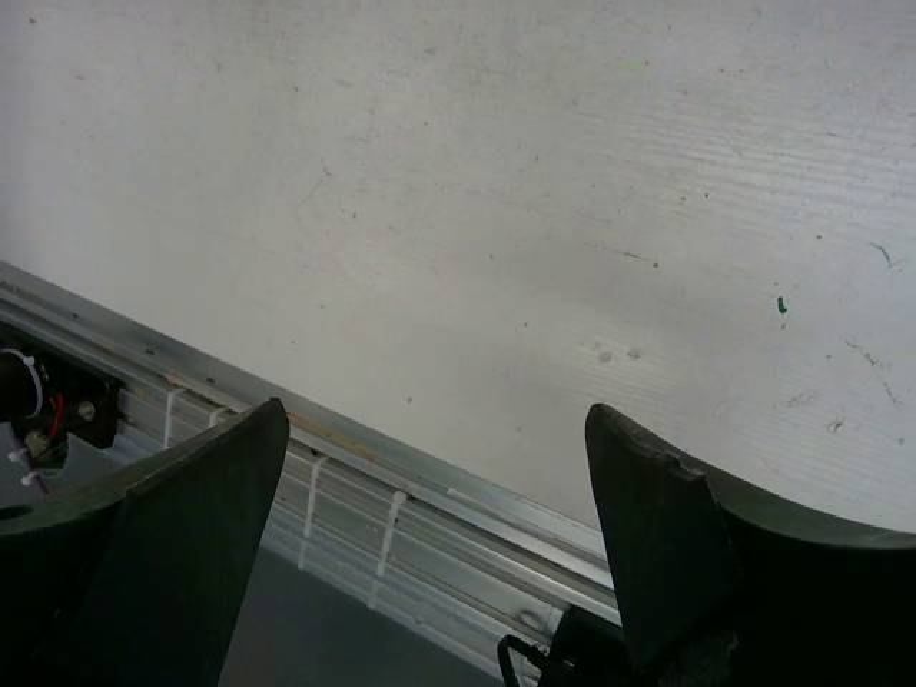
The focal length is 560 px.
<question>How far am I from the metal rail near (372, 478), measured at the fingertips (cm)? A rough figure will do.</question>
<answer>26 cm</answer>
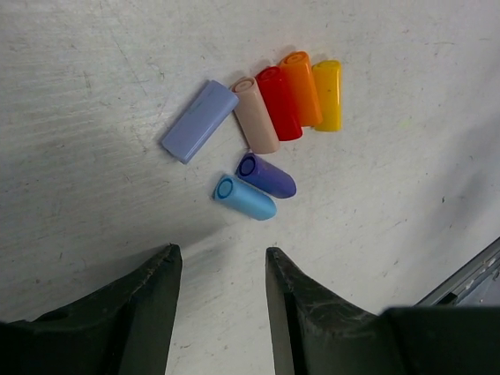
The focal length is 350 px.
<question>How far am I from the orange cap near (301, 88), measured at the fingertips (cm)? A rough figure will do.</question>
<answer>8 cm</answer>
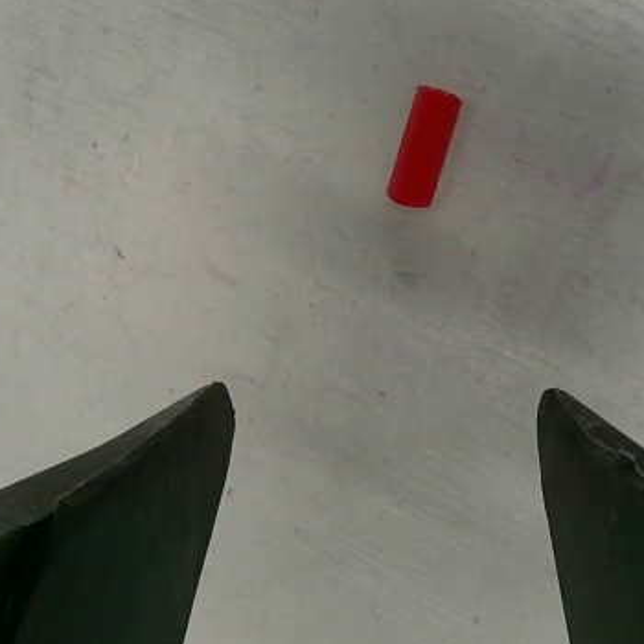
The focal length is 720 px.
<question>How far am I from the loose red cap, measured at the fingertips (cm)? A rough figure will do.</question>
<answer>7 cm</answer>
